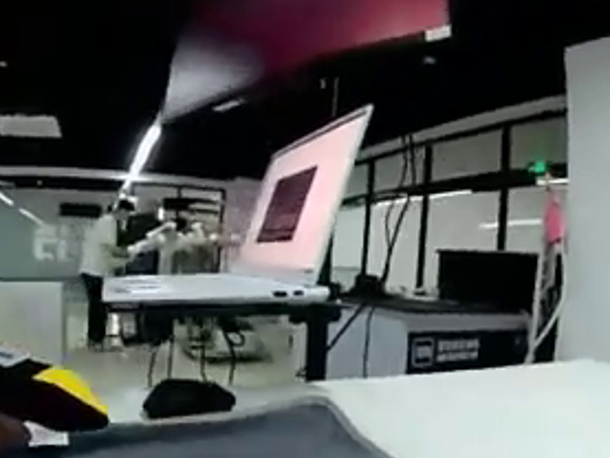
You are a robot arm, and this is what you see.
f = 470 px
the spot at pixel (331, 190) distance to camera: 0.60 meters
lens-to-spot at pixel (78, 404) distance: 0.18 meters
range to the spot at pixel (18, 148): 5.40 meters
